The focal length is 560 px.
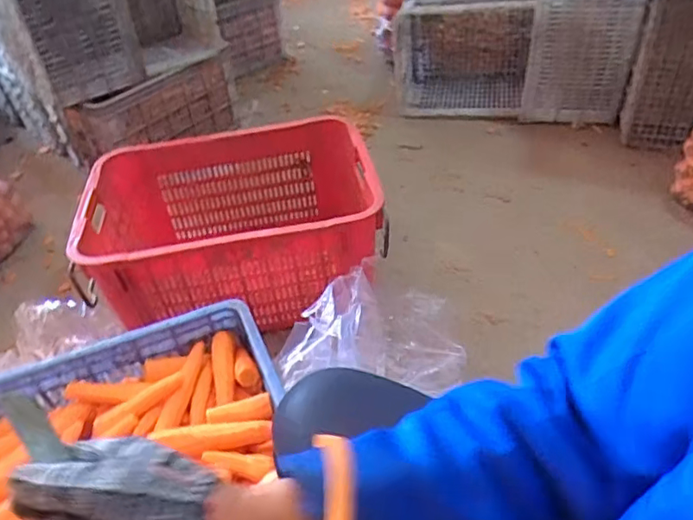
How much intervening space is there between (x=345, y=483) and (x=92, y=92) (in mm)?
1849

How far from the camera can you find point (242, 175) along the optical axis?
5.010 feet

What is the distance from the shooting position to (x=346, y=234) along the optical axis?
1.091 m

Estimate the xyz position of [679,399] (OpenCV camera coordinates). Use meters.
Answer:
(0.161, 0.067, 0.272)

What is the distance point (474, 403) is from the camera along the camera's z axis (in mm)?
375

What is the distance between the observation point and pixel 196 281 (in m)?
1.127

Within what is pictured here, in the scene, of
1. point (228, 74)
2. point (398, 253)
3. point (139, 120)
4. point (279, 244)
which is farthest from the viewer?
point (228, 74)

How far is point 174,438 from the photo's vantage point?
0.801 m

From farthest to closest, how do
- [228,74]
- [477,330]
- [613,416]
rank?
[228,74], [477,330], [613,416]

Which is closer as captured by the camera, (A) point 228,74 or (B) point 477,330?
(B) point 477,330

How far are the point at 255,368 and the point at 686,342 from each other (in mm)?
709

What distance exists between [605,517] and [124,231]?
4.241 ft

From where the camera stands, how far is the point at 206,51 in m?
2.154

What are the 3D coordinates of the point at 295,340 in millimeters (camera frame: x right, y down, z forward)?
(-77, 121, 845)

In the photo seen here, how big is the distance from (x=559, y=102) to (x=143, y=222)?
1.326 meters

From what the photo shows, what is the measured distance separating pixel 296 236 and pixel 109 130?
1.049m

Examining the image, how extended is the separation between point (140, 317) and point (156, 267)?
14.7cm

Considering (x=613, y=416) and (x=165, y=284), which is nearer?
(x=613, y=416)

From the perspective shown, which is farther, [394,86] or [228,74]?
[394,86]

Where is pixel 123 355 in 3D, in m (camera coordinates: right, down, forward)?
(-0.366, 0.156, 0.924)

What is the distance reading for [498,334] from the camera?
1270 mm

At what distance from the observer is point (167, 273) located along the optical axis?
1096 millimetres

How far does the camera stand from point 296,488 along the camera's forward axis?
1.056 feet
